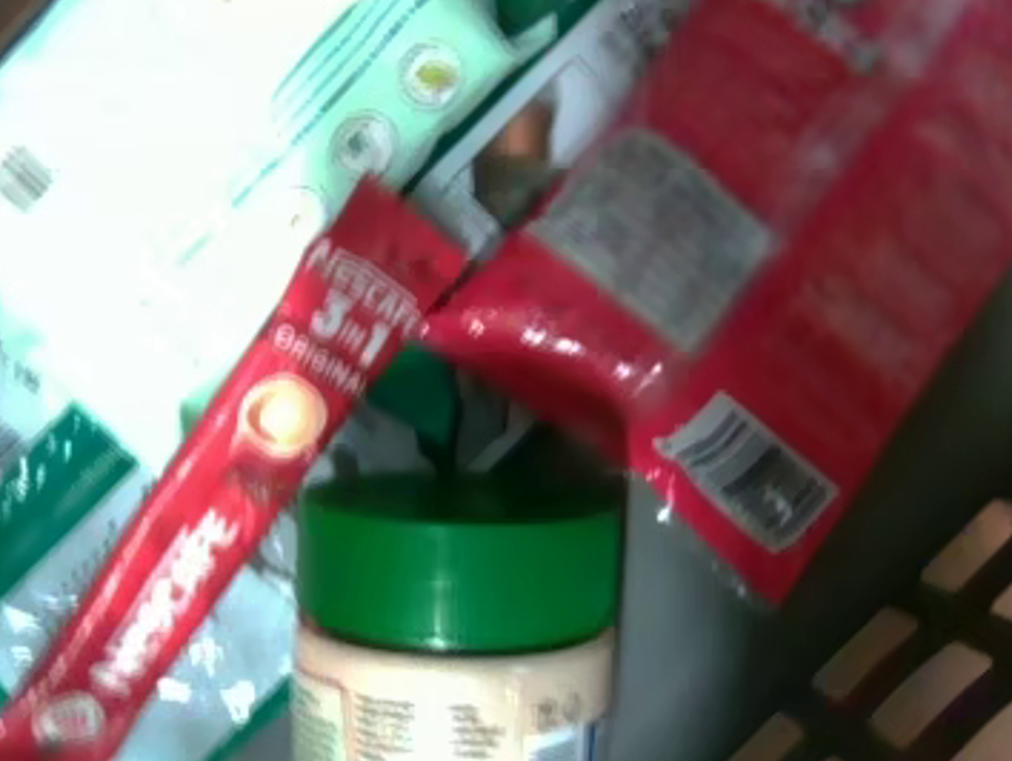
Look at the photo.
- What does the barcode @ 753,476 measure across (centimeters)?
- 2.0 cm.
- Camera-wise, the barcode @ 753,476 or the round green-lidded container @ 461,567, which is closer?
- The round green-lidded container.
